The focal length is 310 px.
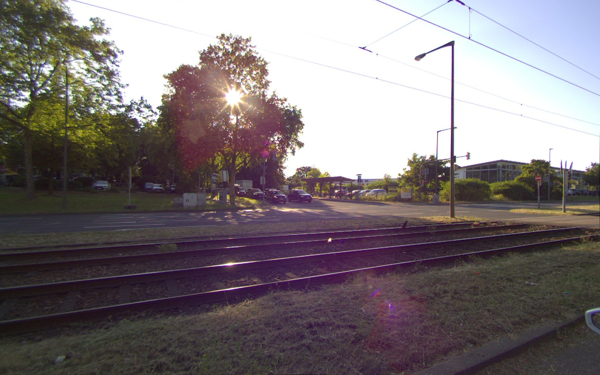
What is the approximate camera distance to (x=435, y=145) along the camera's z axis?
44.7 metres

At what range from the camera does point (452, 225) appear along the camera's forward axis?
1444cm

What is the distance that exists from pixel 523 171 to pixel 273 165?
183 feet

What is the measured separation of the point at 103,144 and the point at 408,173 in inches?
1515

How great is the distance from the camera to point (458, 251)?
738cm

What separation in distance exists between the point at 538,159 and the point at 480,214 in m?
59.3

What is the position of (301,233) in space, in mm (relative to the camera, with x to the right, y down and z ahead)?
(-26, 1474, 10667)

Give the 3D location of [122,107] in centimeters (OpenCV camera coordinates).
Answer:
(-1517, -665, 2596)

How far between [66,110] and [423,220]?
27.6 meters

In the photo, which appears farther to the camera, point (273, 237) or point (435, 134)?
point (435, 134)

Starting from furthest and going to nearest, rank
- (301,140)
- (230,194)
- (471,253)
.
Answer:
1. (301,140)
2. (230,194)
3. (471,253)

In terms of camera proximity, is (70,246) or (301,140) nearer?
(70,246)

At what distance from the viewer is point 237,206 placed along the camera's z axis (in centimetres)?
2834

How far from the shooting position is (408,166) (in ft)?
159

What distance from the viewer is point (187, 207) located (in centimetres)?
2552

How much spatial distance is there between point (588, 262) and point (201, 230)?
9.98m

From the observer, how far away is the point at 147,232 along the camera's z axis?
9.48 meters

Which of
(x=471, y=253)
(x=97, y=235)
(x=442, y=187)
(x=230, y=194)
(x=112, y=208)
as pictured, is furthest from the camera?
(x=442, y=187)

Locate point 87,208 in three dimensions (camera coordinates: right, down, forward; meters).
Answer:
(-15.53, 1.33, 22.29)

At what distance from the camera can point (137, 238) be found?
8801mm

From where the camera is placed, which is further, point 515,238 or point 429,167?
point 429,167

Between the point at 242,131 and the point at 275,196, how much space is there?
8912 millimetres

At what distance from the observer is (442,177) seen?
45938mm
